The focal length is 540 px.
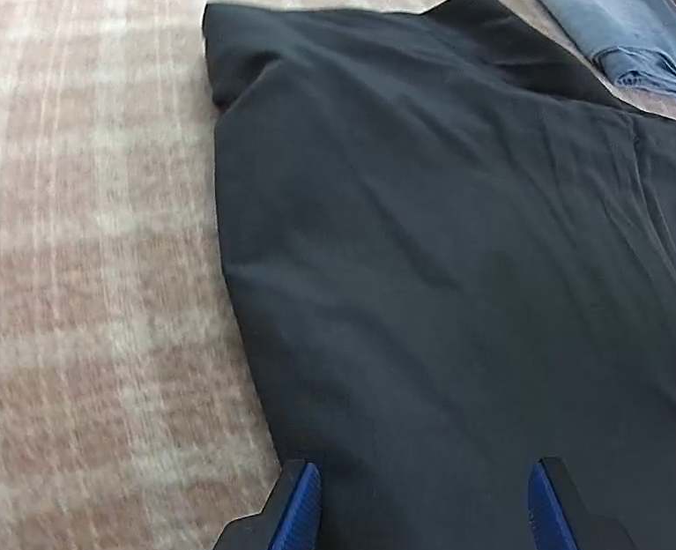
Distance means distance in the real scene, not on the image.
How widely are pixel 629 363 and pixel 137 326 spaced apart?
0.578 feet

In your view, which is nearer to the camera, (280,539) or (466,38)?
(280,539)

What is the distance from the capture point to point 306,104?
19.8 cm

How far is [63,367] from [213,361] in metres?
0.043

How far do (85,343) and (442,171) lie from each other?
0.143 metres

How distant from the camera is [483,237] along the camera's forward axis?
0.646ft

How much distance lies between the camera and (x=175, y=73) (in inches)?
8.29

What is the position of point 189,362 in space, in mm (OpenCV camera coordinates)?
(-42, 23, 145)

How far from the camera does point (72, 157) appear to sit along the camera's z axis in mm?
171

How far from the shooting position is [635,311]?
20.2 cm

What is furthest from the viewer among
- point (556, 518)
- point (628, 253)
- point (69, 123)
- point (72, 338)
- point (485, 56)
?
point (485, 56)

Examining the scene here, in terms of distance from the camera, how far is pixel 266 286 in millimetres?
156

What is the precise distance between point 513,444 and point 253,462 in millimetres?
80

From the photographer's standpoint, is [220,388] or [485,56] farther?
[485,56]

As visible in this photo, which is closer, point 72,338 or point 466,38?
point 72,338

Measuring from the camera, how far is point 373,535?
0.404ft

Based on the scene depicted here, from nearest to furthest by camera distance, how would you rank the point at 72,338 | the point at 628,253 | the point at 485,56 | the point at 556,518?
the point at 556,518, the point at 72,338, the point at 628,253, the point at 485,56

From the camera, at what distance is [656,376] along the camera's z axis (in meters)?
0.187

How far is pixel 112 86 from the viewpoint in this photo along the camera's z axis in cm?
19.5

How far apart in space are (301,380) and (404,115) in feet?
0.406

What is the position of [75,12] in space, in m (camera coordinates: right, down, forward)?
(-0.130, -0.126, 0.217)

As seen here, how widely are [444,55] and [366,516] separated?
0.218 meters

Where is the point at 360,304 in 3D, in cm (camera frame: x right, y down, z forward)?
(0.7, 0.9, 16.3)
